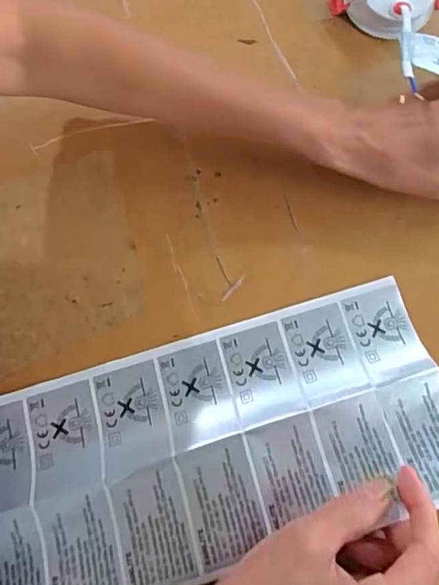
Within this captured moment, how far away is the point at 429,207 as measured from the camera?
1.127ft

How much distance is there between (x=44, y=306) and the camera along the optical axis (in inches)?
13.43

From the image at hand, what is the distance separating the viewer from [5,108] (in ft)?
1.183

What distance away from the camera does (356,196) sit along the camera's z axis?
0.349 m

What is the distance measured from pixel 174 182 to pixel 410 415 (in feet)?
0.692

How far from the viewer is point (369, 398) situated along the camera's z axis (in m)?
0.325

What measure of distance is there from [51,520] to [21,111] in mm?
280

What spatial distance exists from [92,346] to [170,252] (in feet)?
0.258

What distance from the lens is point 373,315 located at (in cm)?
34.1

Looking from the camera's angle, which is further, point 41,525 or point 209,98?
point 41,525

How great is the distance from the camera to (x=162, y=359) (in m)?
0.339

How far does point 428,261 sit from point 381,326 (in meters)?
0.057

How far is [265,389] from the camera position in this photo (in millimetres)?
336

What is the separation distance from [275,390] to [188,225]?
0.120 meters

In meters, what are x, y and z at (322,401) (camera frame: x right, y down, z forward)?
(0.062, 0.057, 0.325)

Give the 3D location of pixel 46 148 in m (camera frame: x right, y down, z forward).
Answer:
(-0.132, -0.111, 0.347)

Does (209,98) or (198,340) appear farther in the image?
(198,340)

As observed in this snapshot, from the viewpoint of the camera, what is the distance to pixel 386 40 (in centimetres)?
35.2

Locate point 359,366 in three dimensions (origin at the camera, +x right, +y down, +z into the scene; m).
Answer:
(0.088, 0.038, 0.334)

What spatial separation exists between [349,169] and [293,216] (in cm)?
5.7

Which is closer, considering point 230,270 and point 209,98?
point 209,98
